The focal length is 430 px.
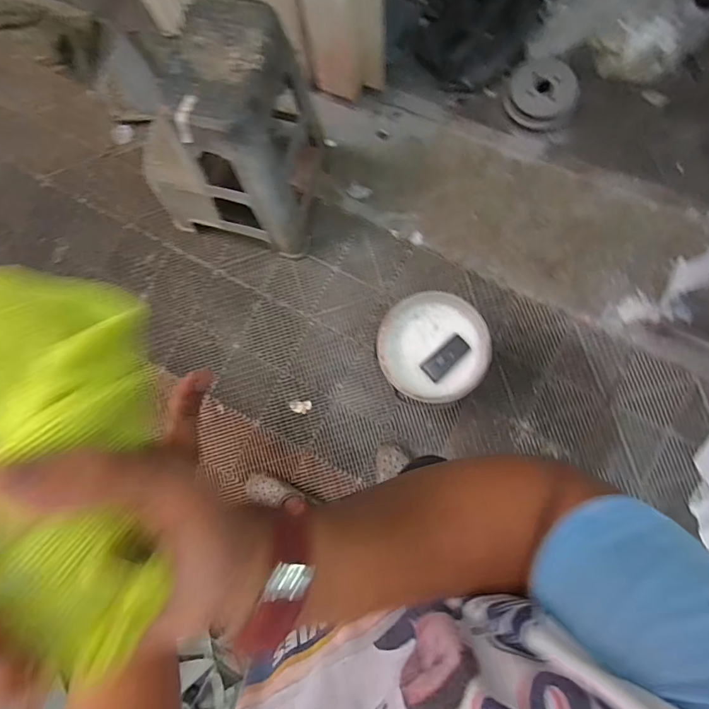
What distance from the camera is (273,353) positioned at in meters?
1.495

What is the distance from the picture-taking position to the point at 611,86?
1.460 m

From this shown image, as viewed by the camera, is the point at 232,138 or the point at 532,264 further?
the point at 532,264

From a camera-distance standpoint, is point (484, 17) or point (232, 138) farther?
point (484, 17)

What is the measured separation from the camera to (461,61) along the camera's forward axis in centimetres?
150.8

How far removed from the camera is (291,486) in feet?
4.621

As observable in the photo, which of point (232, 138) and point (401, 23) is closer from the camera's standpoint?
point (232, 138)

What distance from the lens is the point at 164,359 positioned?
1502 mm

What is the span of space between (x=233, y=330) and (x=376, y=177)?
0.757m

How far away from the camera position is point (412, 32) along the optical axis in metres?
1.456

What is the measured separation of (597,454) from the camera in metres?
1.390

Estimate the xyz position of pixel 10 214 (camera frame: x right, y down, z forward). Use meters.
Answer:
(-1.362, -0.552, 1.673)

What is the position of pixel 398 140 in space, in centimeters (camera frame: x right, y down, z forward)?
(15.7, -76.1, 154.2)

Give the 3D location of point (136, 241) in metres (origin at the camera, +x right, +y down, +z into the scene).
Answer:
(-0.810, -0.417, 1.576)

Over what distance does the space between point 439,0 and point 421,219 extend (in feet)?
2.880

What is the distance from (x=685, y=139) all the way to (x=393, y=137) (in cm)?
95.6

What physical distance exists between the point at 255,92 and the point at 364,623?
3.380 ft

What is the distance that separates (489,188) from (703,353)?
864mm

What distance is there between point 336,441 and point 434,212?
2.932 feet

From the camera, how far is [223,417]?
1.473 meters

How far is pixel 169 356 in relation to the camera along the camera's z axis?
59.26 inches
